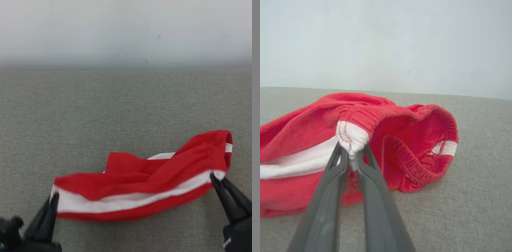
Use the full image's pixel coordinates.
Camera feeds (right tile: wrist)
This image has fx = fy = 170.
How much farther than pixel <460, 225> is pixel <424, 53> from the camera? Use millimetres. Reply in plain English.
The depth of pixel <424, 53> exceeds that of pixel <460, 225> by 392 millimetres.
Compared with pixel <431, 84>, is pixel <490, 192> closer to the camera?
yes
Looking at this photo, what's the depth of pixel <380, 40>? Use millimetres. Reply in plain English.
Looking through the camera, pixel <380, 40> is about 568 millimetres away.
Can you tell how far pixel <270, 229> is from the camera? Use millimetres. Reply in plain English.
The distance from the camera to pixel <270, 229> is 150 millimetres.
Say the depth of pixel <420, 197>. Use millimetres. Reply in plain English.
From the lens, pixel <420, 197> is about 184 millimetres away.
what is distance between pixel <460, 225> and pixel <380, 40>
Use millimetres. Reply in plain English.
A straight line from pixel <460, 225> to pixel <380, 40> would be 549 millimetres long.
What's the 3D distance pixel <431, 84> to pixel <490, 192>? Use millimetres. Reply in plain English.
As the crow flies, pixel <431, 84> to pixel <490, 192> is 448 millimetres.
